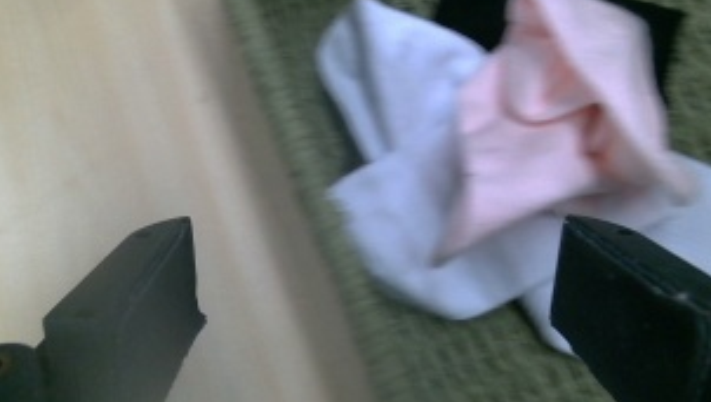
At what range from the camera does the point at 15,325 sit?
0.801 ft

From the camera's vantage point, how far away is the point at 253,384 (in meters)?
0.236

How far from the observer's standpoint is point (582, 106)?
0.199 metres

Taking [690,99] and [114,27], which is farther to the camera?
[114,27]

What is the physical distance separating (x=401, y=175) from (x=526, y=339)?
9.4 cm

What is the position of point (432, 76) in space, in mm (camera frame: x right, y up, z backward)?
(35, 57, -240)

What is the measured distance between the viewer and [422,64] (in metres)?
0.238

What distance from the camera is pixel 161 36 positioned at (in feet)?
0.927

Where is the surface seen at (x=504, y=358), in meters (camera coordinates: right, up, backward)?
(0.067, -0.071, -0.232)

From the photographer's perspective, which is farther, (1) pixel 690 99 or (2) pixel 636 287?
(1) pixel 690 99

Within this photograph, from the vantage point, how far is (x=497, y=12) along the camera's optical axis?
26.2 centimetres

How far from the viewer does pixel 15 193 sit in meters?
0.261

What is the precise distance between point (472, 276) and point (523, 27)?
107 millimetres

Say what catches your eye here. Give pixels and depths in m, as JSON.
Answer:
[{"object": "pink cloth", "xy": [559, 111], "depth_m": 0.202}, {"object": "white cloth", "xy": [396, 217], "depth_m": 0.227}]

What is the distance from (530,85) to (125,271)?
184 mm

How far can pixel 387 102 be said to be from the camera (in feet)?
0.762

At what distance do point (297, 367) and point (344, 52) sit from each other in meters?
0.151

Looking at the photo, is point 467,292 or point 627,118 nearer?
point 627,118
